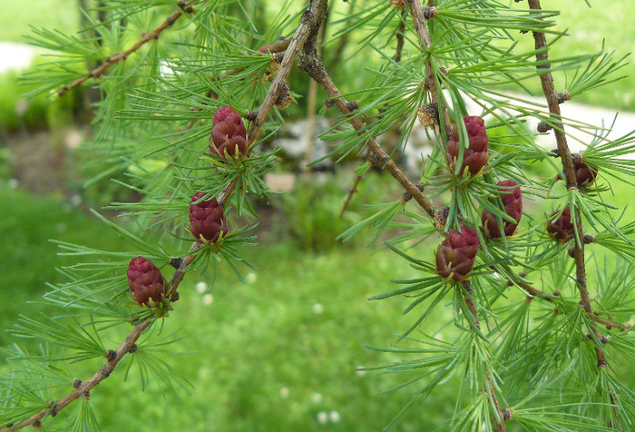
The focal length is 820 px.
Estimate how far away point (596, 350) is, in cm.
37.3
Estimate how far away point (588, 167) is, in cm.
35.7
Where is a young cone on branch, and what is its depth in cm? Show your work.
Location: (473, 149)
Opposite edges: (462, 174), (474, 115)
Span in pixels = sqrt((474 - 462)**2 + (174 - 115)**2) = 60 px
Real span ~ 2.1 cm
Depth = focal length * real span / span in pixels = 820 * 2.1 / 60 = 28.7 cm
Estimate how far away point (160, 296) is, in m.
0.328
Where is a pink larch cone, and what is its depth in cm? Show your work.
Location: (510, 209)
Opposite edges: (492, 238), (517, 183)
Span in pixels = sqrt((517 - 492)**2 + (238 - 183)**2) = 60 px
Real span ~ 2.3 cm
Depth = focal length * real span / span in pixels = 820 * 2.3 / 60 = 31.4 cm
